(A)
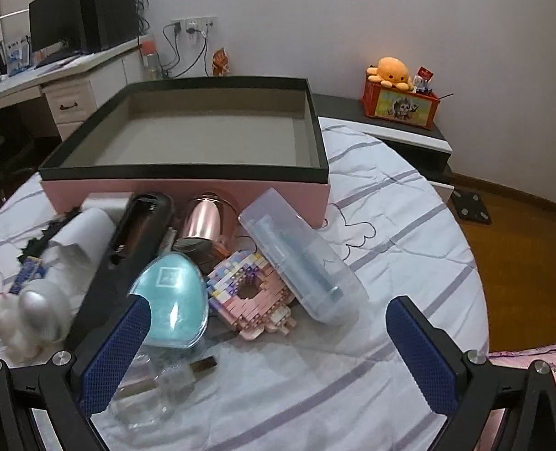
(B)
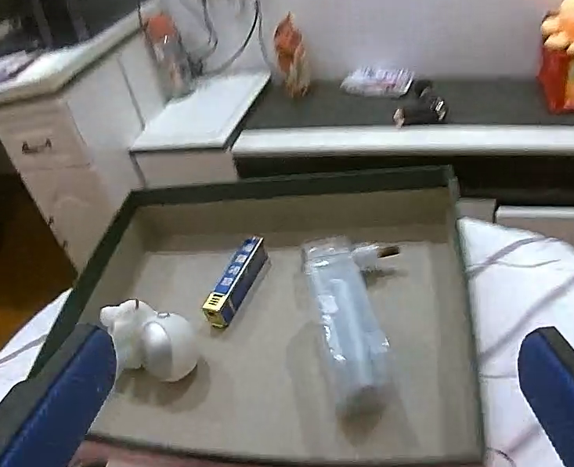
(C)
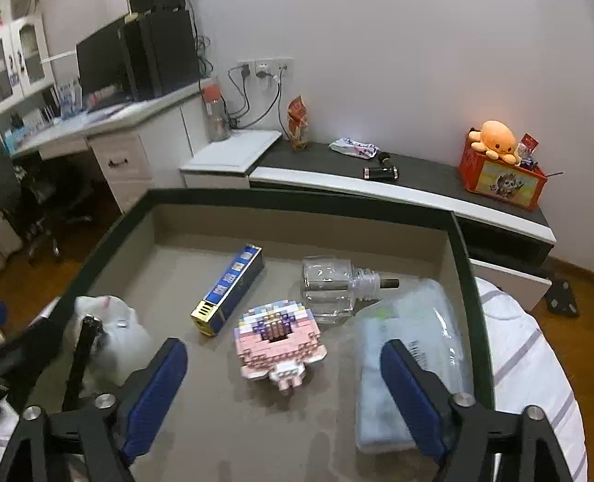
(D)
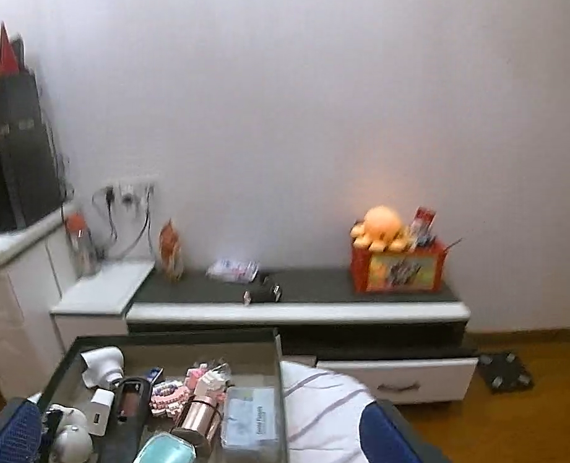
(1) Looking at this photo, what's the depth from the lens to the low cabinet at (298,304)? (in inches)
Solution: 49.2
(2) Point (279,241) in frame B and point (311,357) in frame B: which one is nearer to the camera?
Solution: point (311,357) in frame B
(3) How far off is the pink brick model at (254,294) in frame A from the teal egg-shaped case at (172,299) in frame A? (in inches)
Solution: 2.1
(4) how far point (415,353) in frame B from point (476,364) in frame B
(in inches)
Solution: 3.0
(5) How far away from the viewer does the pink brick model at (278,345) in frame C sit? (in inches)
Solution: 6.2
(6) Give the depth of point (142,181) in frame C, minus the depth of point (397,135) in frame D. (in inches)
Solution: -16.6
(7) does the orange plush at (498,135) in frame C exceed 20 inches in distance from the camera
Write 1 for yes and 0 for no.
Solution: 1
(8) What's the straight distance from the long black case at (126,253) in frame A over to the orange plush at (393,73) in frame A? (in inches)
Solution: 46.9
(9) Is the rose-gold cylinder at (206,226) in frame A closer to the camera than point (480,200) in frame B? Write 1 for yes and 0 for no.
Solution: 1
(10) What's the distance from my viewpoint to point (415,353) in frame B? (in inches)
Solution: 12.0
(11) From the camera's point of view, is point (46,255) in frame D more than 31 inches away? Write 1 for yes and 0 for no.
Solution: 1
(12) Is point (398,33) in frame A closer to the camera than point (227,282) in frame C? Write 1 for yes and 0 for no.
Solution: 0
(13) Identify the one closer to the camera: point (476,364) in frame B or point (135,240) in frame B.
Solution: point (476,364) in frame B
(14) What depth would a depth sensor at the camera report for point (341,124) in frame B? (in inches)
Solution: 45.6
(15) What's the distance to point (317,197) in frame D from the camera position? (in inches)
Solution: 56.8
